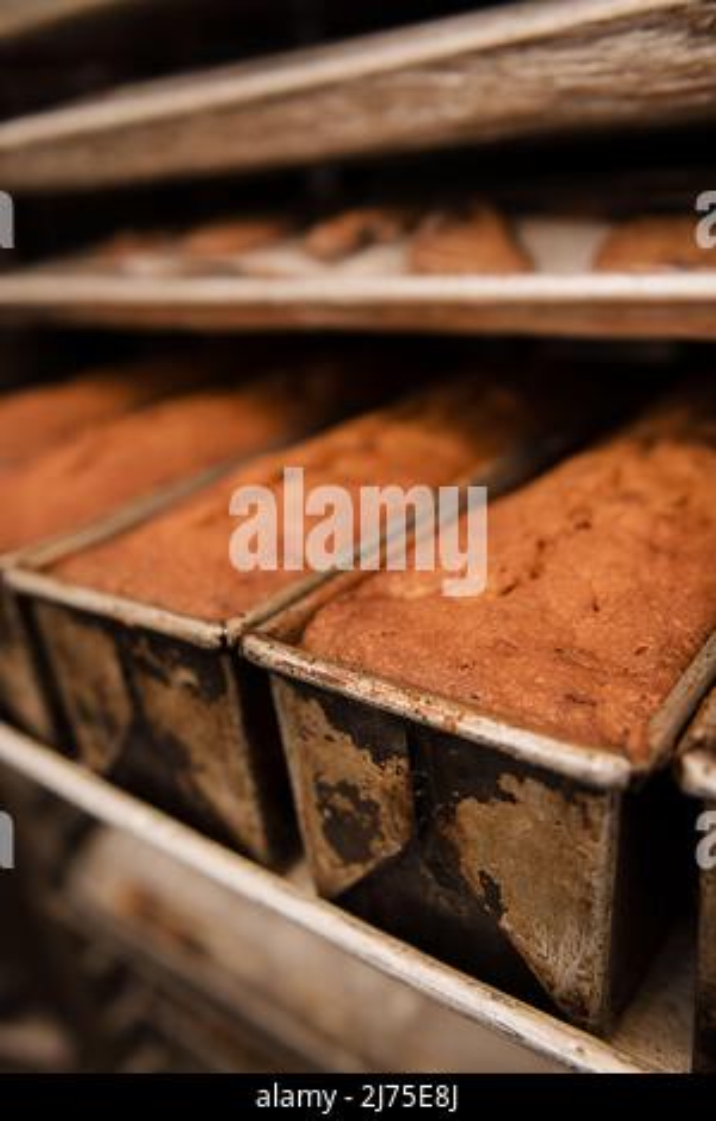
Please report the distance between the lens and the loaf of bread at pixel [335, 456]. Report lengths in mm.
402 millimeters
